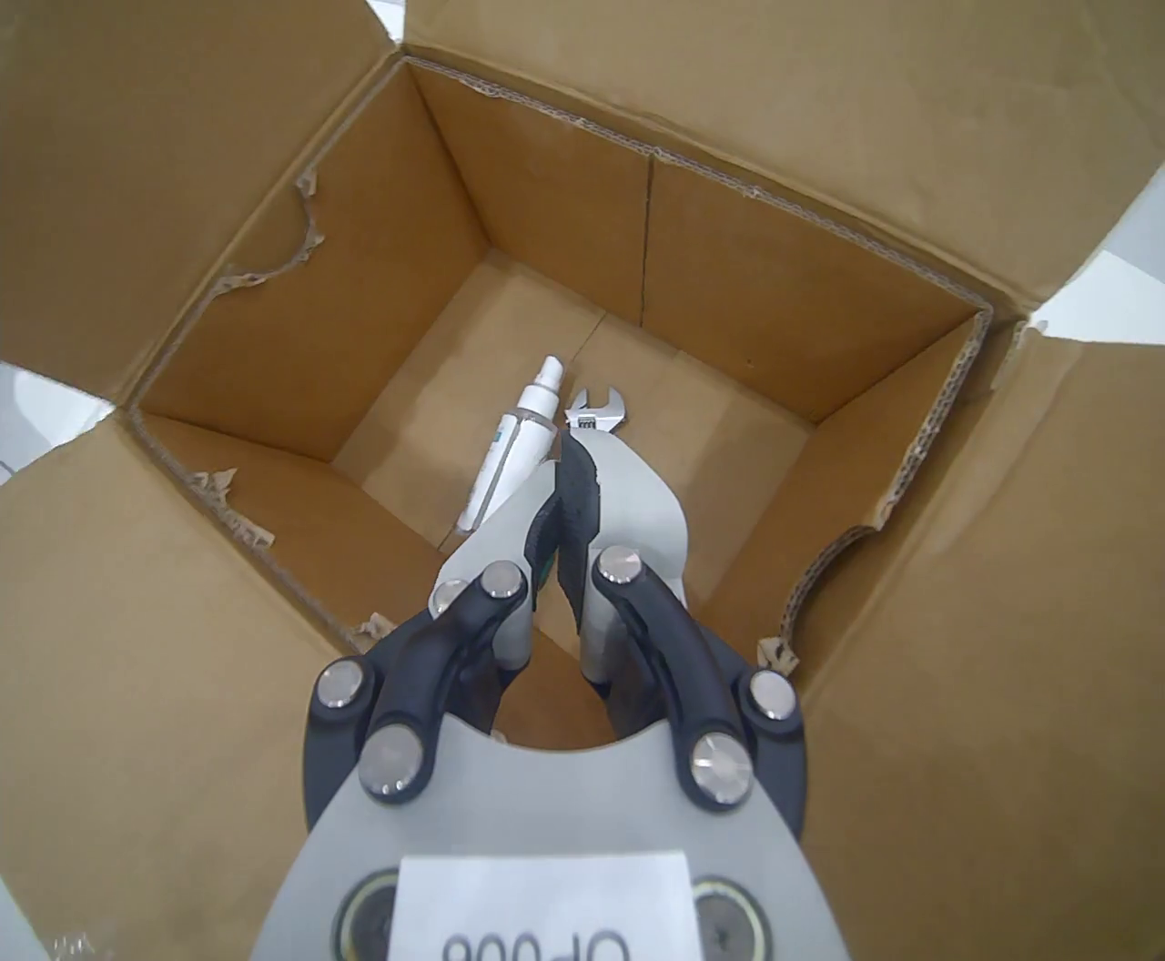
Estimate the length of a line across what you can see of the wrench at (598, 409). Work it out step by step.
True size ~ 4.2 cm
Edges: (566, 409), (625, 409)
Size in the image = 625 - 566 = 59 px
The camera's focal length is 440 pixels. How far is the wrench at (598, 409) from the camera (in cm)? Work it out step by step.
Depth = focal length * true size / size in the image = 440 * 4.2 / 59 = 31.3 cm
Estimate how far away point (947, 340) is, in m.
0.157
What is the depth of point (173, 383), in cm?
21.0
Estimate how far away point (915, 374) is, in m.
0.171
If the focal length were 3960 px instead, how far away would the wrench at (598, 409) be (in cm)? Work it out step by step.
Depth = focal length * true size / size in the image = 3960 * 4.2 / 59 = 281.9 cm
